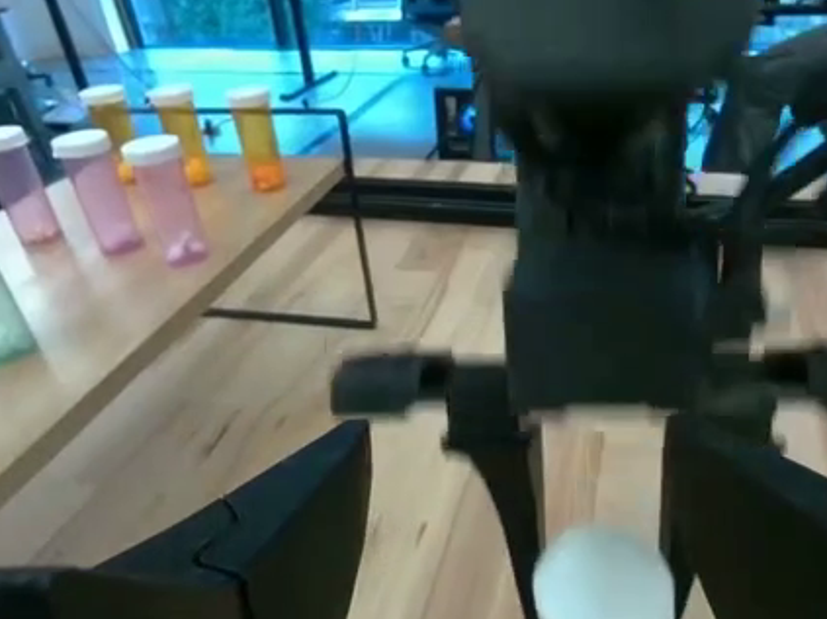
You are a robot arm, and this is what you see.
Estimate the distance from the camera to the white-capped orange bottle at (603, 604).
[1] 8.0 inches [2] 14.7 inches [3] 2.4 inches [4] 4.4 inches
=> [1]
In this picture, the white-capped orange bottle at (603, 604) is left of the gripper or right?
[1] left [2] right
=> [2]
On the wrist camera, does the arm need to shift up or down to be pointed dead at the white-capped orange bottle at (603, 604)?
[1] up [2] down
=> [2]
